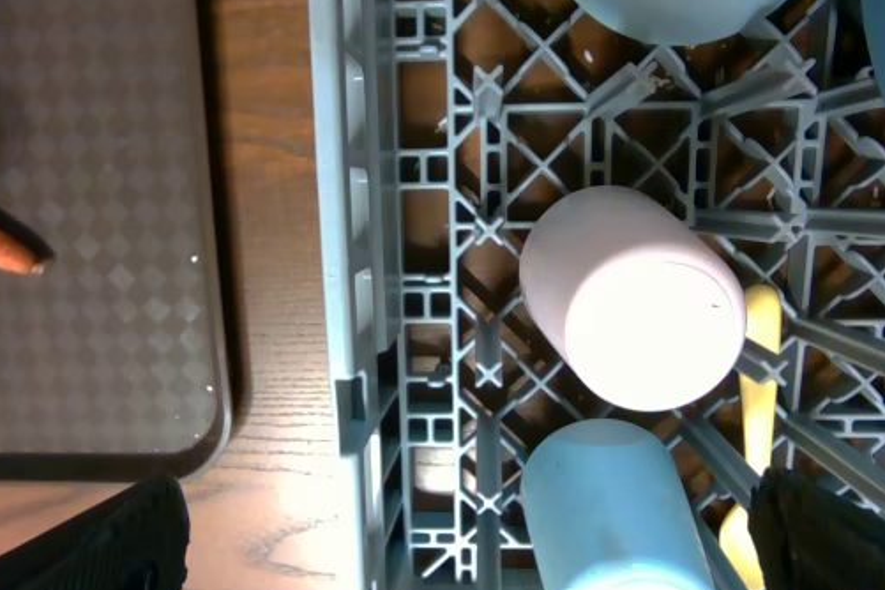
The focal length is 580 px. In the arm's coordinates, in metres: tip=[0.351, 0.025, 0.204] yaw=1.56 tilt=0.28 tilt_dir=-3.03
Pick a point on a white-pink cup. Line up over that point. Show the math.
White-pink cup: pixel (629, 287)
Spot straight below the gripper: (473, 320)
Offset right in the image ≈ 0.050 m
Offset up in the image ≈ 0.030 m
Image right, in the arm's axes = (cos(yaw), sin(yaw)) = (cos(1.56), sin(1.56)) = (0.011, 1.000)
Image up, in the arm's axes = (-sin(yaw), cos(yaw)) = (-1.000, 0.011)
Move = offset right · image right + offset up · image up = 0.050 · (0.011, 1.000) + 0.030 · (-1.000, 0.011) = (-0.029, 0.050) m
Goal = tip + move = (0.351, 0.025) + (-0.029, 0.050) = (0.322, 0.075) m
Distance to move = √((-0.029)² + 0.050²) = 0.058 m
Lined up to begin with (within 0.02 m)? 0.058 ≥ 0.02, so no
